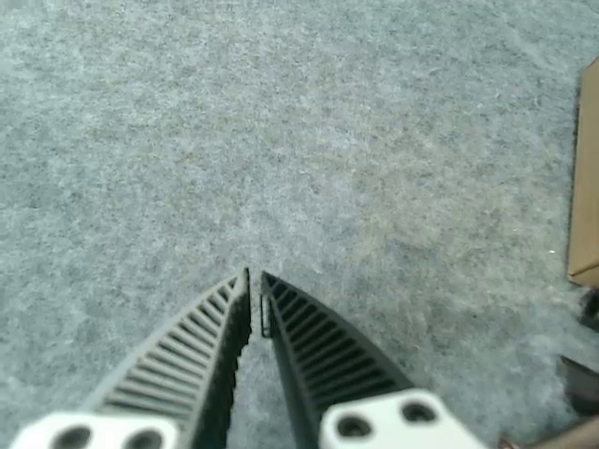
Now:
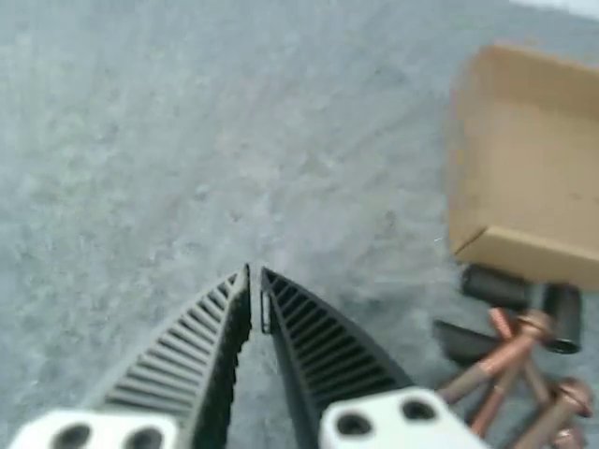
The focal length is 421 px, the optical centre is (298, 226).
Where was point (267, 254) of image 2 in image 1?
[343, 239]
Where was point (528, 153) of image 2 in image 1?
out of view
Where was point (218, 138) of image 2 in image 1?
[298, 100]
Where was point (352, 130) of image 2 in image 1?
[455, 108]
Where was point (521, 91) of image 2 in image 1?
out of view
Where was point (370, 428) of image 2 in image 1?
on the gripper
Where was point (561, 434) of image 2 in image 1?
out of view
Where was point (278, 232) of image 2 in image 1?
[358, 215]
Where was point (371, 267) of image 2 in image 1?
[468, 272]
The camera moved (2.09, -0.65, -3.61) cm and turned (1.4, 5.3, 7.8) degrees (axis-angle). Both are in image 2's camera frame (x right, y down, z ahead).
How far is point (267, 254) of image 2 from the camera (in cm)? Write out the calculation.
Match in image 1: (343, 239)
Lens distortion: small
With the camera's turn undone = (343, 239) rotated by (-1.4, -5.3, -7.8) degrees = (306, 246)
Disparity in x = 306 - 267 = 39 px
Pixels from centre = 306 - 298 = 8 px
Depth = (focal length * move right - pixels from centre * move ahead) / disparity = (421 * 2.09 - 8 * (-3.61)) / 39 = (879.89 - (-28.88)) / 39 = 908.77 / 39 = 23.3 cm
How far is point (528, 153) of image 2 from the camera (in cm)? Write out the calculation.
Match in image 1: out of view, so can't triangulate
Depth by eye ~ 29.3 cm
